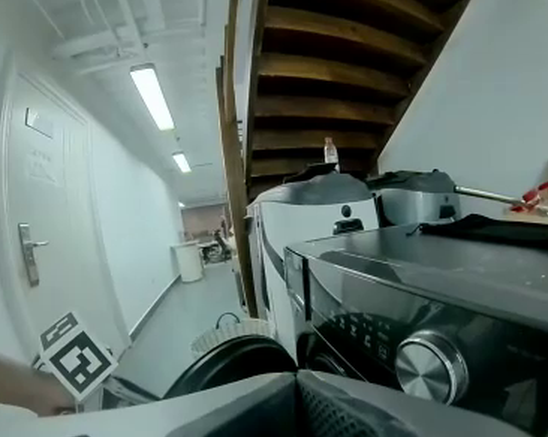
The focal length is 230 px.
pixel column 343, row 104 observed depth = 162cm
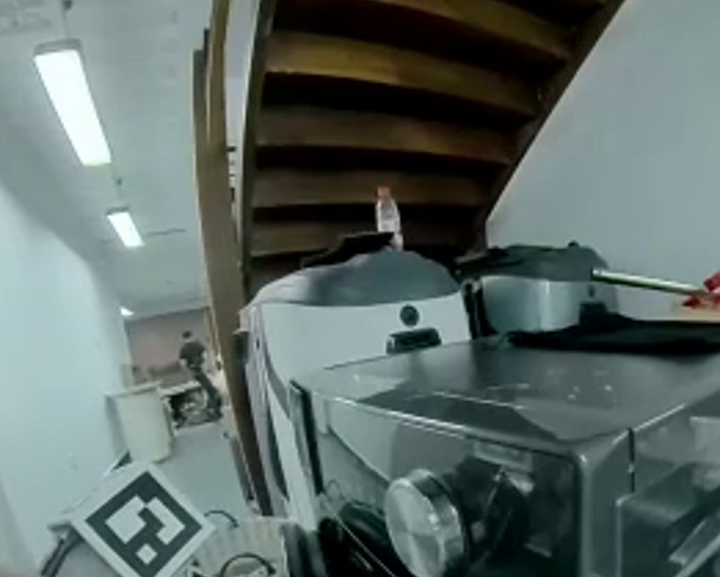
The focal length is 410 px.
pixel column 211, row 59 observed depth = 173cm
